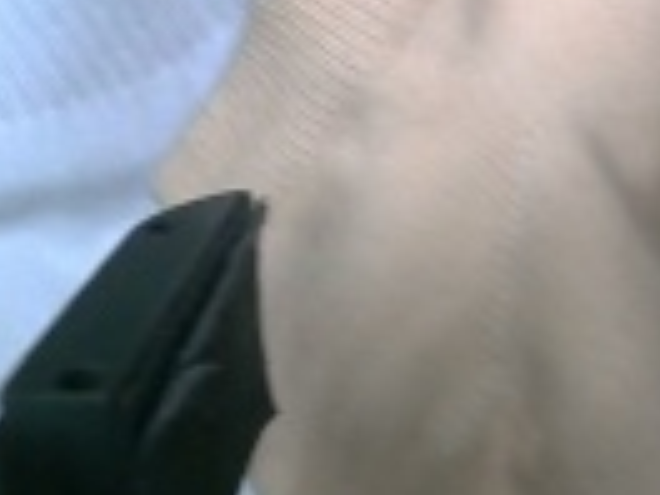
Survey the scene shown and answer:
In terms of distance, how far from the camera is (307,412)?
0.107m

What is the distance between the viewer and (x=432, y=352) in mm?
117

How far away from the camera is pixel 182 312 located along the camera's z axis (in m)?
0.081

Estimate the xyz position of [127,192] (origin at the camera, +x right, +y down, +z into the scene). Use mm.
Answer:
(-30, -9, 171)

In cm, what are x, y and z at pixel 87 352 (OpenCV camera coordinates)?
(-1.6, 0.7, 7.5)

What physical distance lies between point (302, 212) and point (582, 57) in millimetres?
35

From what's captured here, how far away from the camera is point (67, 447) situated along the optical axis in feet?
0.230

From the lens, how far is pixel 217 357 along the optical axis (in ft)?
0.279

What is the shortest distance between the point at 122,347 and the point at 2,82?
0.098 meters

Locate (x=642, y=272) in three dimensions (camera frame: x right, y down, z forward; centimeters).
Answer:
(3.4, 0.3, 11.5)

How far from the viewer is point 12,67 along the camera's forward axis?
0.162m

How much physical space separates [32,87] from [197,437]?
9.7 centimetres

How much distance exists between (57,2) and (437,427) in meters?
0.086

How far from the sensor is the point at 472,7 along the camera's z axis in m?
0.117

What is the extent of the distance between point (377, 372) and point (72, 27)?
8.1 centimetres

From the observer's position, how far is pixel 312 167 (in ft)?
0.382

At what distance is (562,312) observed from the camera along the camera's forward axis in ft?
0.376
